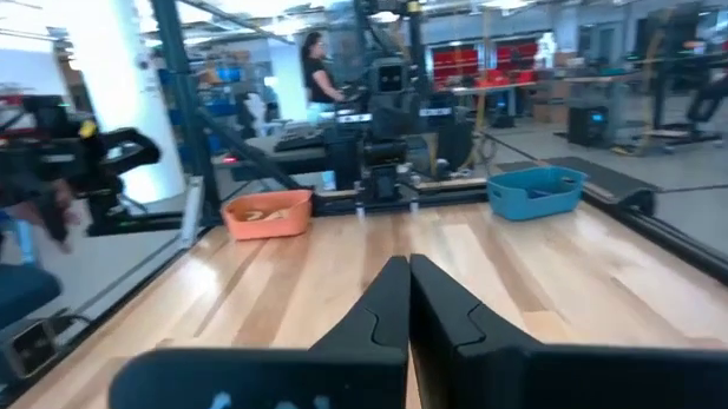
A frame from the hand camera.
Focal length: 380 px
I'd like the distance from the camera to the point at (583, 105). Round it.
438 cm.

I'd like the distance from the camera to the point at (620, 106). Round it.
425 cm.

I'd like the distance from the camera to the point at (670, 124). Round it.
408 cm.

